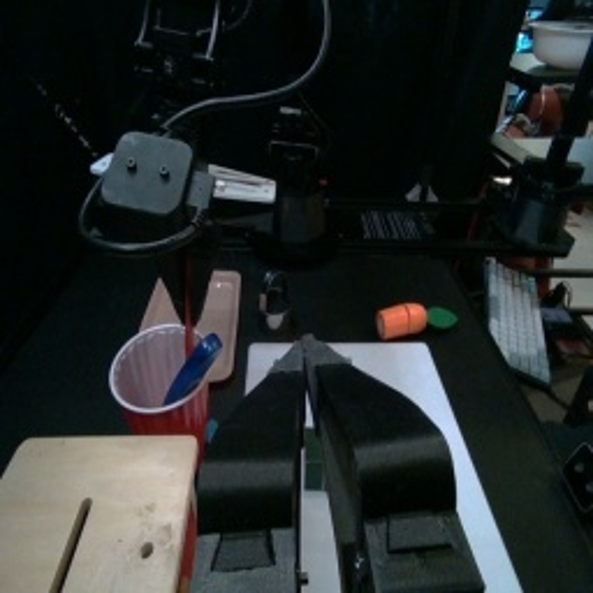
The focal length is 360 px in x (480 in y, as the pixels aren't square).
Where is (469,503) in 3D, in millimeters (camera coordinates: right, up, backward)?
(196, -172, -404)

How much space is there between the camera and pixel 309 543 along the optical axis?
14.69 inches

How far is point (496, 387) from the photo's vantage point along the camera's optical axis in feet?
1.720

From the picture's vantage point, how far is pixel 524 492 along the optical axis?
41.8 cm

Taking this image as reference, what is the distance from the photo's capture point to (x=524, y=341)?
769 millimetres

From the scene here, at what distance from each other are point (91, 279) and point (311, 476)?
53.4 centimetres

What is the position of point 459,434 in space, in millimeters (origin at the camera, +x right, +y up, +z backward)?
(215, -130, -470)

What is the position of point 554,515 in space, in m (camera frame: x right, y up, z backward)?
(0.292, -0.181, -0.401)

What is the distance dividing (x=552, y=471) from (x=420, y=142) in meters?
0.666

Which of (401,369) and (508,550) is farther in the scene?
(401,369)

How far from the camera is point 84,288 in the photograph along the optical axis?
0.667 m

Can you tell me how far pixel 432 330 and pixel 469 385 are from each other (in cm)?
10.1

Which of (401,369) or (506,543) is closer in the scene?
(506,543)

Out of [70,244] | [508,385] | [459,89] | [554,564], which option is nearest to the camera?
[554,564]

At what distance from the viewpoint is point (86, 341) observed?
57.3 cm

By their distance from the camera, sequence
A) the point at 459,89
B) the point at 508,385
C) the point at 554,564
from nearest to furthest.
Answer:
1. the point at 554,564
2. the point at 508,385
3. the point at 459,89

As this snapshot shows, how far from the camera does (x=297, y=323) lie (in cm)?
61.5

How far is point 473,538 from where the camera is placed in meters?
0.378

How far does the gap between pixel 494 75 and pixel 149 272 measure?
2.884 ft

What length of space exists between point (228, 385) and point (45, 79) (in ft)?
1.780

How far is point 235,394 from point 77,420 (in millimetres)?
209

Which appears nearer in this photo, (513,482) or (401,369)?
(513,482)

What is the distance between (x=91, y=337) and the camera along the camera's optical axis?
22.81 inches
